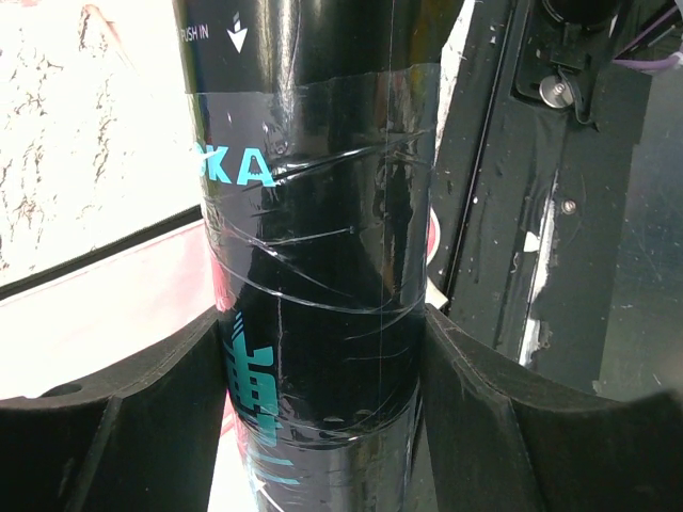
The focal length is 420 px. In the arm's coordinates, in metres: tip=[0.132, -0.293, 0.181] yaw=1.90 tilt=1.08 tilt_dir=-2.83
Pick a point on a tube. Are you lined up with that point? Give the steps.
Tube: at (320, 213)
Going straight down, the gripper lands at: (326, 313)
Gap right in the image ≈ 0.000 m
Gap up in the image ≈ 0.018 m
Image right, in the arm's axes = (cos(yaw), sin(yaw)) = (cos(1.90), sin(1.90)) = (-0.323, 0.946)
Image up, in the arm's axes = (-sin(yaw), cos(yaw)) = (-0.946, -0.323)
Move = gap right × image right + gap up × image up = 0.000 × (-0.323, 0.946) + 0.018 × (-0.946, -0.323) = (-0.017, -0.006) m
New position = tip + move = (0.132, -0.293) + (-0.017, -0.006) = (0.115, -0.299) m
Length of the move = √((-0.017)² + (-0.006)²) = 0.018 m
Lined up (within 0.02 m)? 0.018 < 0.02, so yes
